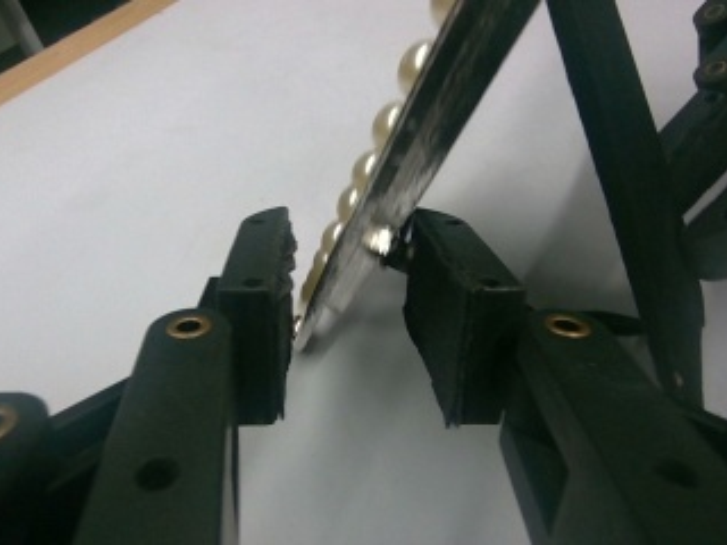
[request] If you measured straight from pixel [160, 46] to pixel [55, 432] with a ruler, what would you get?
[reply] roughly 14 inches
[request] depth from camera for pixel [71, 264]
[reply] roughly 8 inches
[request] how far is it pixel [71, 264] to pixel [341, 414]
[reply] roughly 5 inches
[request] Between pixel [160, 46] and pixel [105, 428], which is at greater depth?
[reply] pixel [160, 46]
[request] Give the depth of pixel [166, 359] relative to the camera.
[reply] roughly 3 inches
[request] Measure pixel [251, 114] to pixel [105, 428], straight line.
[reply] roughly 9 inches
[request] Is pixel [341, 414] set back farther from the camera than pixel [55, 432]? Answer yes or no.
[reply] yes
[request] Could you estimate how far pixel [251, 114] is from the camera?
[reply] roughly 11 inches
